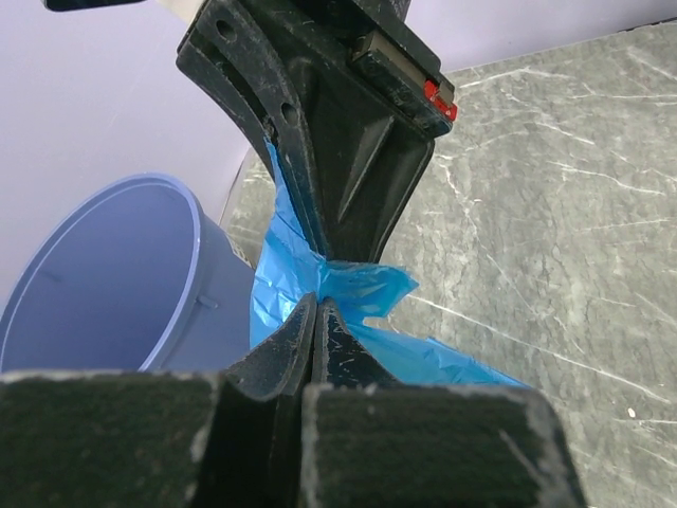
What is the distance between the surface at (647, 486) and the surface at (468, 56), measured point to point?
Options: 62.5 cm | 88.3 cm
62.5 cm
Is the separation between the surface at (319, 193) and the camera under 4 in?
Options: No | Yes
No
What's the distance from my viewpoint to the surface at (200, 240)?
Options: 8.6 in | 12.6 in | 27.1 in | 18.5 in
12.6 in
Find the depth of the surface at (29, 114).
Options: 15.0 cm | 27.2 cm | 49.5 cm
49.5 cm
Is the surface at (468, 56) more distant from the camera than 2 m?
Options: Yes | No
No
